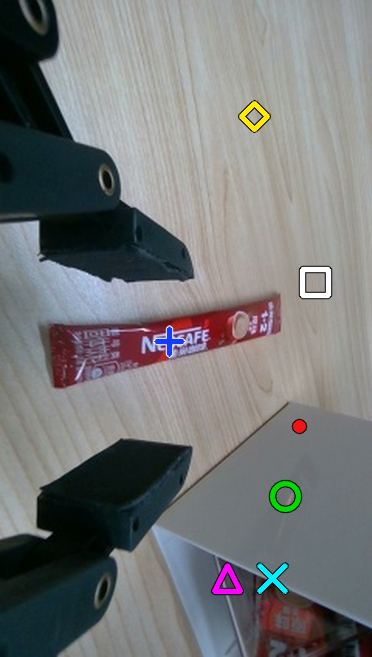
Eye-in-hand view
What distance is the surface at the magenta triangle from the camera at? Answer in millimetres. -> 140mm.
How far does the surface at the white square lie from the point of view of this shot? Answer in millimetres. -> 250mm.
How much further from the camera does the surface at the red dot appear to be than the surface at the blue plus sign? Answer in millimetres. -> 49mm.
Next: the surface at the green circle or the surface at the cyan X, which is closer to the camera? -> The surface at the cyan X.
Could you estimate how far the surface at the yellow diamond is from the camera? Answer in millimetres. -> 200mm.
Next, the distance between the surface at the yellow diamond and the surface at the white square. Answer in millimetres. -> 119mm.
